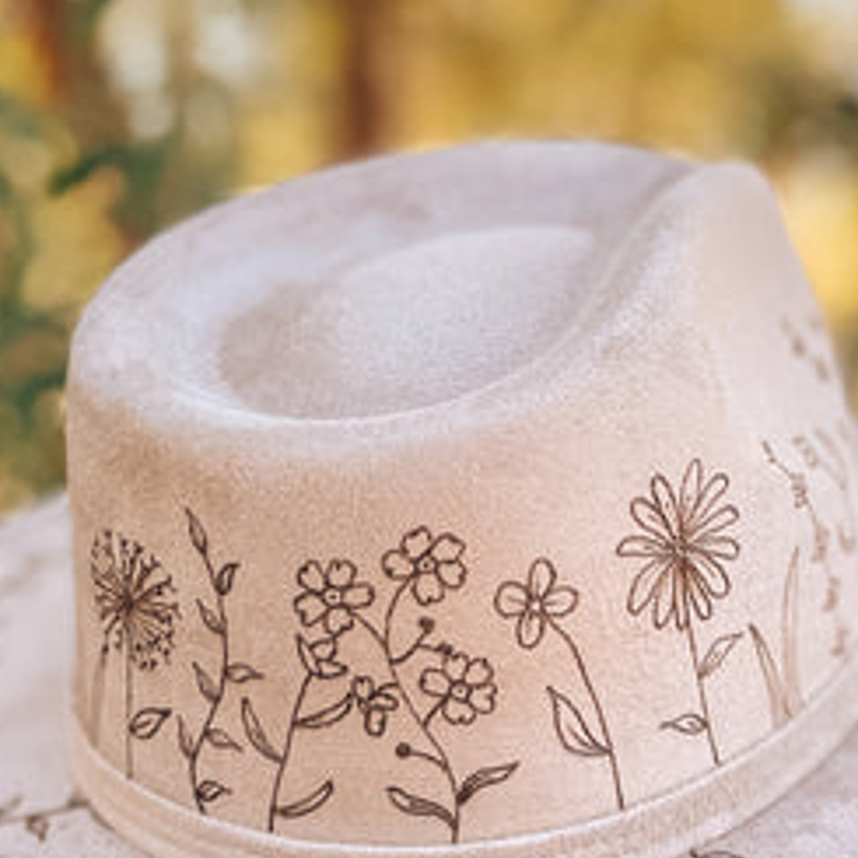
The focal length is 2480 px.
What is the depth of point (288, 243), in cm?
67.5
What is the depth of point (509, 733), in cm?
55.7
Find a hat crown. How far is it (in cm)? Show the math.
Position in the image: (460, 523)
Endpoints: (75, 663), (838, 397)
Size in the image = sqrt((838 - 75)^2 + (663 - 397)^2) = 808 px
Actual size: about 18.5 cm
Distance from the camera = focal length * actual size / size in the image = 2480 * 18.5 / 808 = 56.8 cm
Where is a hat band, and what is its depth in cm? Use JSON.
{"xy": [488, 856], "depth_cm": 56.4}
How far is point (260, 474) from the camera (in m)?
0.545
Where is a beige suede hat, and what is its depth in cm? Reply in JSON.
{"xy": [474, 761], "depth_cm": 55.9}
